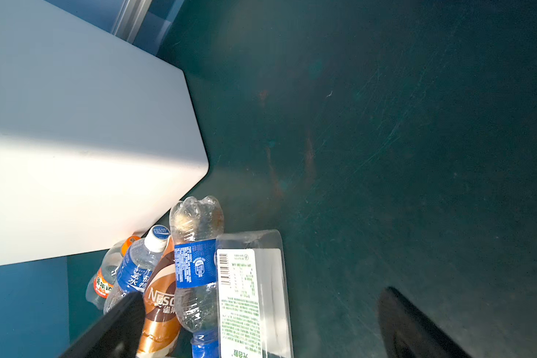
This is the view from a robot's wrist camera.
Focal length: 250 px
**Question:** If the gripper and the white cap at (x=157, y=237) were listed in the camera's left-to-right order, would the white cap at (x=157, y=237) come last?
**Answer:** No.

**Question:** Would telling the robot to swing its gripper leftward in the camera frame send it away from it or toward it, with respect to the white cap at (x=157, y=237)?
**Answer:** Toward it.

